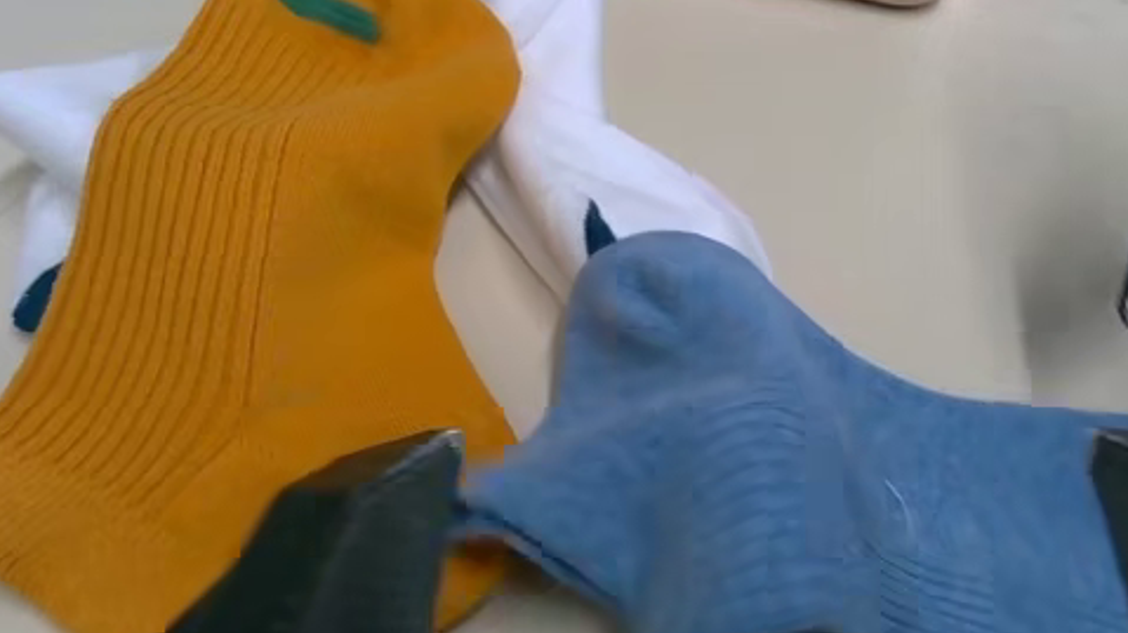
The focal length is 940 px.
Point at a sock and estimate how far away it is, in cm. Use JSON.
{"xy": [246, 332], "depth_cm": 15.9}
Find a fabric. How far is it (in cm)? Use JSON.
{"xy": [794, 488], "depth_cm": 13.0}
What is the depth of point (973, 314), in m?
0.24
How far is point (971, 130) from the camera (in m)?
0.31
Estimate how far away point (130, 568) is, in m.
0.14
